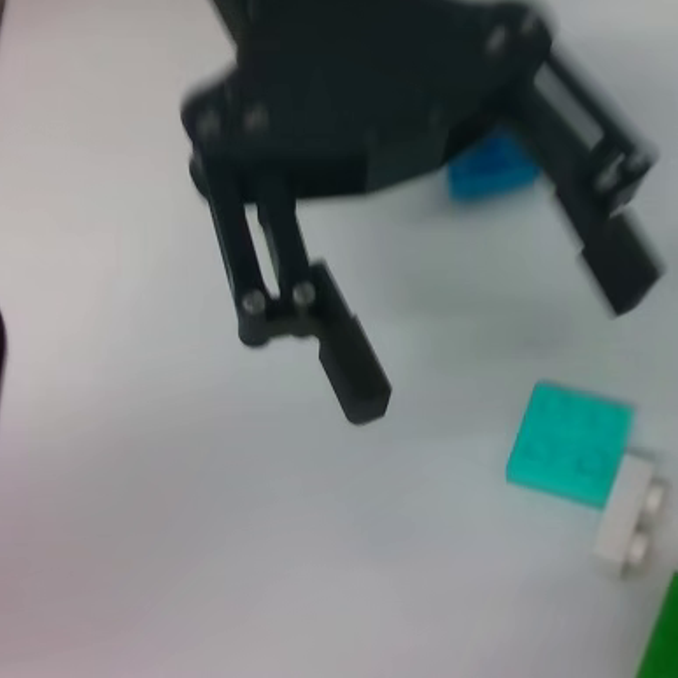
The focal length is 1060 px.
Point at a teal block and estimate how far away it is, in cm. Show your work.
Pixel: (572, 442)
Edge pixels: (555, 495), (585, 393)
Size in pixels = √((585 - 555)² + (495 - 393)²) = 106 px
Physical size ≈ 3.2 cm
Depth = focal length × physical size / size in pixels = 1060 × 3.2 / 106 = 32.0 cm
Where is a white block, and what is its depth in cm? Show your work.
Pixel: (636, 494)
Edge pixels: (612, 574), (649, 463)
Size in pixels = √((649 - 612)² + (574 - 463)²) = 117 px
Physical size ≈ 3.3 cm
Depth = focal length × physical size / size in pixels = 1060 × 3.3 / 117 = 29.9 cm
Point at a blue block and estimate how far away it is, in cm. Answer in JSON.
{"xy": [493, 167], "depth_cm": 36.6}
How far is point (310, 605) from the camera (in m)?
0.303
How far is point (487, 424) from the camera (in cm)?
32.9
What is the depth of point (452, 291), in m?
0.356
